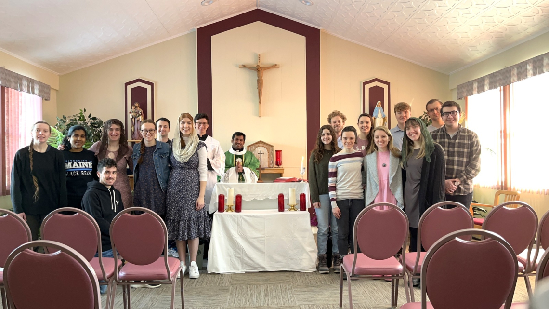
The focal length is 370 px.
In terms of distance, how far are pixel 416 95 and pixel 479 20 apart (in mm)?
2163

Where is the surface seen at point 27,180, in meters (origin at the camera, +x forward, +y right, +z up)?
(2.79, -1.87, -0.20)

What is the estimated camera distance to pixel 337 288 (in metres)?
2.86

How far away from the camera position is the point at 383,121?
20.2ft

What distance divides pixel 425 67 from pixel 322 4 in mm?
2308

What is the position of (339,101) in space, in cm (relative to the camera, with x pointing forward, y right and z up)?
(632, 111, 90)

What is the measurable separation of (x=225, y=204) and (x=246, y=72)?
11.2ft

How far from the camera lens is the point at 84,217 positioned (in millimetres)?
2029

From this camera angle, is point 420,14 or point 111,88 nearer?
point 420,14

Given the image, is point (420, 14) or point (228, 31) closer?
point (420, 14)

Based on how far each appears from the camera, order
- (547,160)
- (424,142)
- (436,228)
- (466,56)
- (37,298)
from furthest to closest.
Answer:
(466,56), (547,160), (424,142), (436,228), (37,298)

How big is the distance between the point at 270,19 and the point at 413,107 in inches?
114

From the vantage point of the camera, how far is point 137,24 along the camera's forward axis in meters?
5.28

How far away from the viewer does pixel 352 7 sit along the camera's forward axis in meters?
5.09

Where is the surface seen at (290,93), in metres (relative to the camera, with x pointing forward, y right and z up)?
(6.24, 0.26, 1.03)

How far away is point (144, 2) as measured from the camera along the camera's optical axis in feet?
15.5

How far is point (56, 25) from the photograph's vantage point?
4.50 m

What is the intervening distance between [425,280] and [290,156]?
4.86 m

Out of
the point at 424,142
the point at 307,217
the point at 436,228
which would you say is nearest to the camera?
the point at 436,228

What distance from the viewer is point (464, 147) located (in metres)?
2.96

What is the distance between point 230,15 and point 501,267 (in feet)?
19.0

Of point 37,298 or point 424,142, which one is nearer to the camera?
point 37,298

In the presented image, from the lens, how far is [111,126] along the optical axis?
298 centimetres
